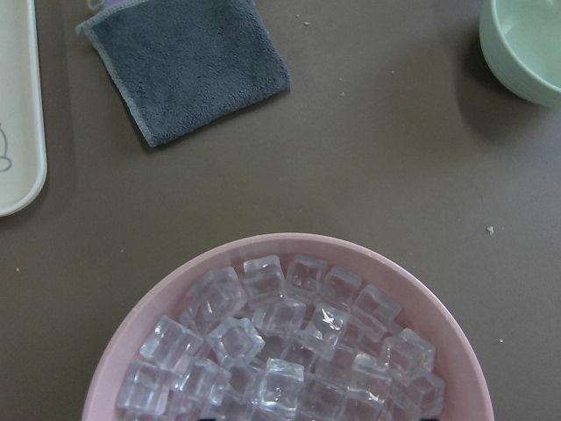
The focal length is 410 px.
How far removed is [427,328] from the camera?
0.235m

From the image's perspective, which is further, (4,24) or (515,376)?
(4,24)

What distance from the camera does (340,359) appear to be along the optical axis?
24.5 centimetres

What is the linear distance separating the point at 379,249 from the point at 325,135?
0.098 m

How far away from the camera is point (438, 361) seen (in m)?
0.234

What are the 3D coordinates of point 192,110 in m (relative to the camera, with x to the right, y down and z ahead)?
(-0.067, -0.074, 0.304)

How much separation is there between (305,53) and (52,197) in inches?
8.92

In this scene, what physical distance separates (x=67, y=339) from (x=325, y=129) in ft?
0.807

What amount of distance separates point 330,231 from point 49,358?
221 mm

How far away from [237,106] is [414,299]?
0.188 metres

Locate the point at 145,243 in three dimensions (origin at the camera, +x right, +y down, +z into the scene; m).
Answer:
(-0.101, 0.025, 0.301)

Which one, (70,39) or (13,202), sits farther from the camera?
(70,39)

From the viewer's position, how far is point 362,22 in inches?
13.26

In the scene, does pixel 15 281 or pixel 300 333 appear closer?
pixel 300 333

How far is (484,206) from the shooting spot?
1.040ft

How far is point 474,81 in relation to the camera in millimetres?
333

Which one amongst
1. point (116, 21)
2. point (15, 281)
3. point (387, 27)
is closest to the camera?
point (15, 281)

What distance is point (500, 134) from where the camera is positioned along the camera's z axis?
32.7cm

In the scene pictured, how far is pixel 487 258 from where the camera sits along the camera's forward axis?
31.0 cm

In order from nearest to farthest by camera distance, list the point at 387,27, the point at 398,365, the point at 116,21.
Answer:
the point at 398,365 → the point at 116,21 → the point at 387,27

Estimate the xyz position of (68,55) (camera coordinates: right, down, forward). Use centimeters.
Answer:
(-16.9, -12.2, 32.0)

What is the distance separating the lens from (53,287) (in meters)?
0.293

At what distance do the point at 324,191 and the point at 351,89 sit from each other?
87 millimetres
